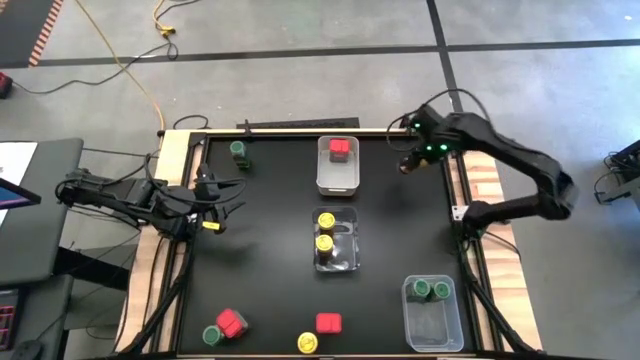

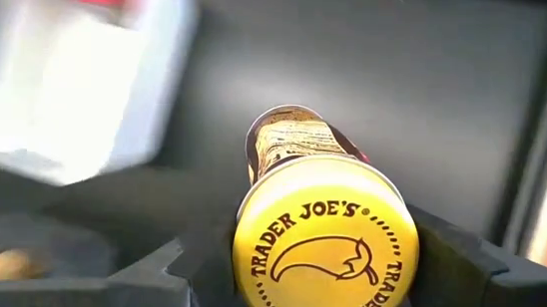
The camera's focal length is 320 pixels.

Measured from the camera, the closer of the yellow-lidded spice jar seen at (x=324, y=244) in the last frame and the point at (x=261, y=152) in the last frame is the yellow-lidded spice jar seen at (x=324, y=244) in the last frame.
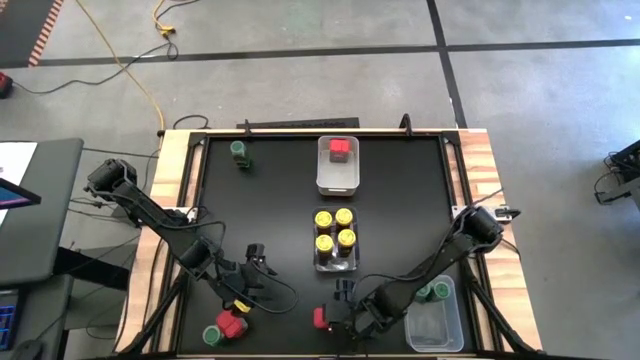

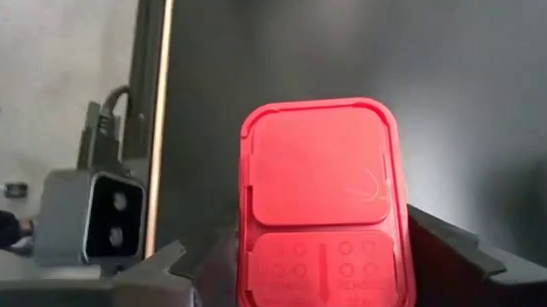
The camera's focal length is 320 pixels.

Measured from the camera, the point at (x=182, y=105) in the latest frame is 21.9 centimetres away.
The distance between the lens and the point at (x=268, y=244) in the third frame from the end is 7.6 centimetres.
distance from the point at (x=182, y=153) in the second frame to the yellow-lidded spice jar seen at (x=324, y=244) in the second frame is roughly 24.8 centimetres
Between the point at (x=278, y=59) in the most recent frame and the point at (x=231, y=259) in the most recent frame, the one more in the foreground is the point at (x=231, y=259) in the most recent frame.
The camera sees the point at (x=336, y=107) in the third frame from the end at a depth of 27.5 centimetres.
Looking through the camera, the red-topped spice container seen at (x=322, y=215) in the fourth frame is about 8.5 centimetres away.
